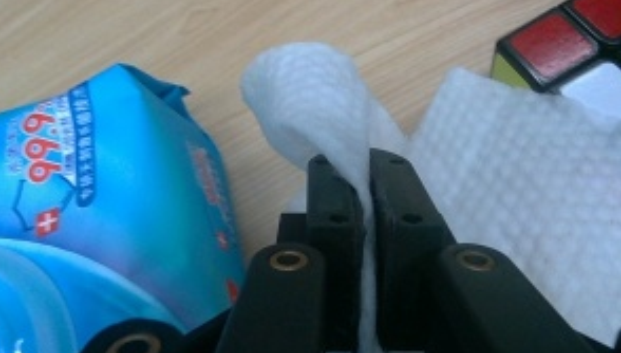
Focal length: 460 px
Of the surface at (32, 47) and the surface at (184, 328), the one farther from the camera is the surface at (32, 47).
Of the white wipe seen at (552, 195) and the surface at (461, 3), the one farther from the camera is the surface at (461, 3).
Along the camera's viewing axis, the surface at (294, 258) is 7.1 cm out.
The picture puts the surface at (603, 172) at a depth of 8.9 cm.
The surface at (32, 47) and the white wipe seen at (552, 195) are 26.4 cm apart.
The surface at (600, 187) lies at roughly 8.9 cm from the camera.
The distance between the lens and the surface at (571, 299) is 8.5 cm.
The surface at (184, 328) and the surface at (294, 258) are 5.0 cm apart.
